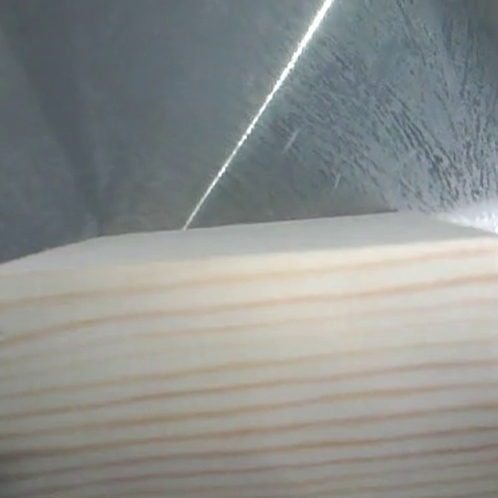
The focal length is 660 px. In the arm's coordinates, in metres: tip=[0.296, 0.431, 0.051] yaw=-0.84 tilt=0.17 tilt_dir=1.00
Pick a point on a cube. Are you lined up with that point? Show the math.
Cube: at (243, 450)
Spot straight below the gripper: (262, 472)
Error right in the image: about -0.002 m
Error up in the image: about 0.017 m
Image right, in the arm's axes = (cos(yaw), sin(yaw)) = (cos(-0.84), sin(-0.84)) = (0.667, -0.745)
Image up, in the arm's axes = (-sin(yaw), cos(yaw)) = (0.745, 0.667)
Move = error right * image right + error up * image up = -0.002 * (0.667, -0.745) + 0.017 * (0.745, 0.667) = (0.011, 0.013) m
Target = tip + move = (0.296, 0.431) + (0.011, 0.013) = (0.307, 0.444) m
Length of the move = sqrt(0.011^2 + 0.013^2) = 0.017 m
Lined up (within 0.02 m)? 0.017 < 0.02, so yes
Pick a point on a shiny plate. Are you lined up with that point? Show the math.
Shiny plate: at (28, 126)
Spot straight below the gripper: (262, 472)
Error right in the image: about -0.061 m
Error up in the image: about 0.062 m
Image right, in the arm's axes = (cos(yaw), sin(yaw)) = (cos(-0.84), sin(-0.84)) = (0.667, -0.745)
Image up, in the arm's axes = (-sin(yaw), cos(yaw)) = (0.745, 0.667)
Move = error right * image right + error up * image up = -0.061 * (0.667, -0.745) + 0.062 * (0.745, 0.667) = (0.006, 0.087) m
Target = tip + move = (0.296, 0.431) + (0.006, 0.087) = (0.302, 0.518) m
Length of the move = sqrt(0.006^2 + 0.087^2) = 0.087 m
Lined up (within 0.02 m)? 0.087 >= 0.02, so no
